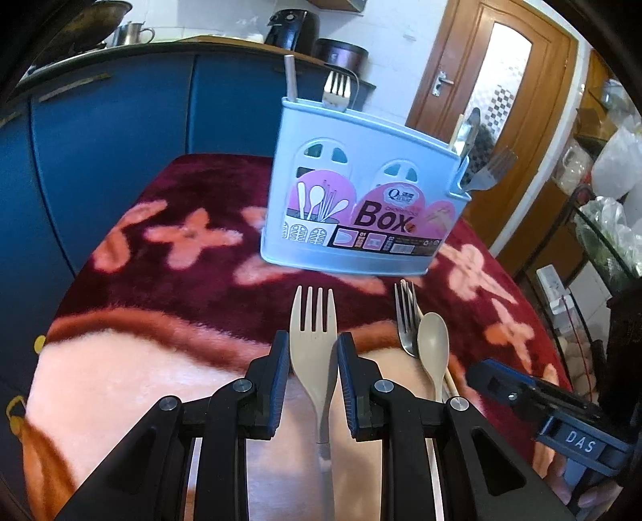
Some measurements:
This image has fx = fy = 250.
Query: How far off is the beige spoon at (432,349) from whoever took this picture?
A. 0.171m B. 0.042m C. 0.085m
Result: A. 0.171m
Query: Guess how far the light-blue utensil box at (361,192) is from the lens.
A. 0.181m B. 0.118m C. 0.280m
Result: A. 0.181m
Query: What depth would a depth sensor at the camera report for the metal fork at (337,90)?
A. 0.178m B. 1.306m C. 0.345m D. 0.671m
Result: A. 0.178m
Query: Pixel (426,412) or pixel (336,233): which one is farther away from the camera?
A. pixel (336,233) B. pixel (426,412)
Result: A. pixel (336,233)
